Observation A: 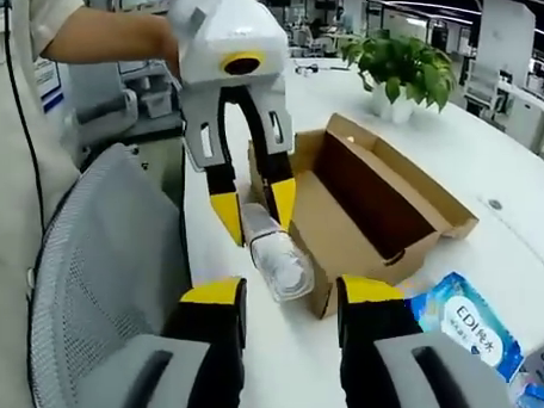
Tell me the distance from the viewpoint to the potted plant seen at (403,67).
21.9 in
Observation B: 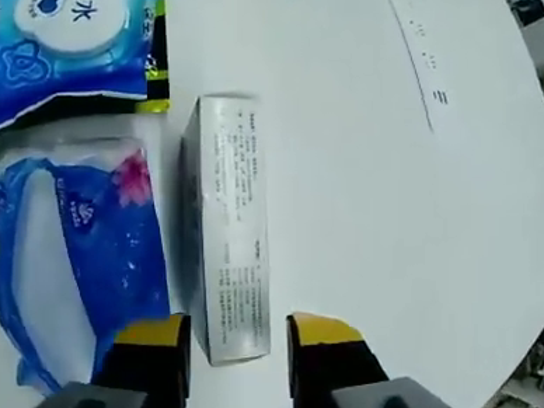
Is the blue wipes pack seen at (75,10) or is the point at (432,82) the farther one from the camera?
The point at (432,82)
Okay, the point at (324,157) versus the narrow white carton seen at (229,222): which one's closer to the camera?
The narrow white carton seen at (229,222)
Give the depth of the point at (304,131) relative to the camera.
8.0 in
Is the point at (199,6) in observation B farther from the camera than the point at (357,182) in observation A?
No
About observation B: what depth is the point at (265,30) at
7.8 in
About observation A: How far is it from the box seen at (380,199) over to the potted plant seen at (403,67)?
18.7 in
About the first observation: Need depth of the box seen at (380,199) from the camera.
13.6 in
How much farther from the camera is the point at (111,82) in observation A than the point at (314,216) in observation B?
52.3 in
